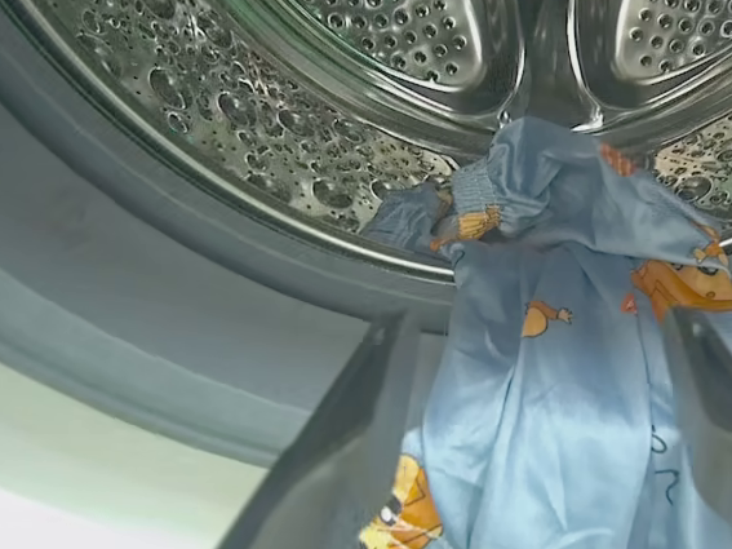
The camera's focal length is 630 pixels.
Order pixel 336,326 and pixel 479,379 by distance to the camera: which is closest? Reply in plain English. The nearer one is pixel 479,379.
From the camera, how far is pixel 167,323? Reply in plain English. The camera is 17.5 centimeters from pixel 167,323.
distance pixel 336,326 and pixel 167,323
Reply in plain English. approx 5.1 centimeters
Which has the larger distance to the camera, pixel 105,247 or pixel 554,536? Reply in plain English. Pixel 105,247 is more distant.
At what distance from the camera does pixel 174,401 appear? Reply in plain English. Roughly 16.6 centimeters.
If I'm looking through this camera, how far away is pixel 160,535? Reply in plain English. The camera is 21.2 centimeters from pixel 160,535.
